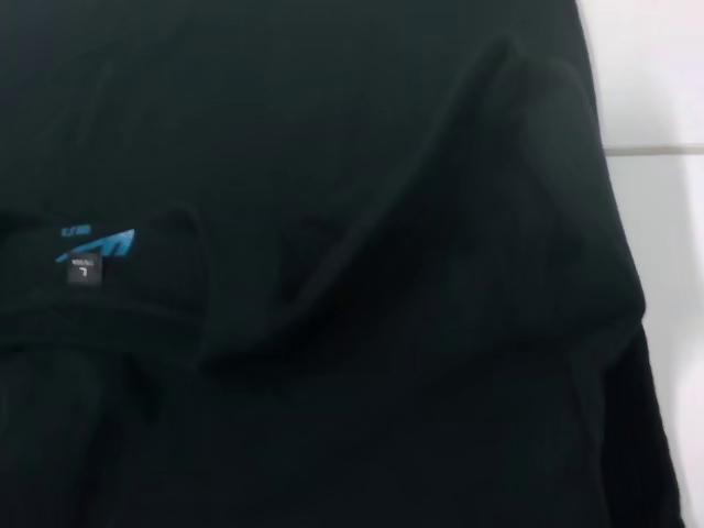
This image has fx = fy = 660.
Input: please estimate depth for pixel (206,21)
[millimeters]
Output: approximately 393 mm
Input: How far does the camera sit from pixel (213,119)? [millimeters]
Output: approximately 345 mm
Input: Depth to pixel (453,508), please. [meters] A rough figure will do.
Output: approximately 0.21 m
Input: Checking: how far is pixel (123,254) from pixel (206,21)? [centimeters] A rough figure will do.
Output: approximately 16 cm
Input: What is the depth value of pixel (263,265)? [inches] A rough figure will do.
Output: approximately 11 in
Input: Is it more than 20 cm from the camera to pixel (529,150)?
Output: yes
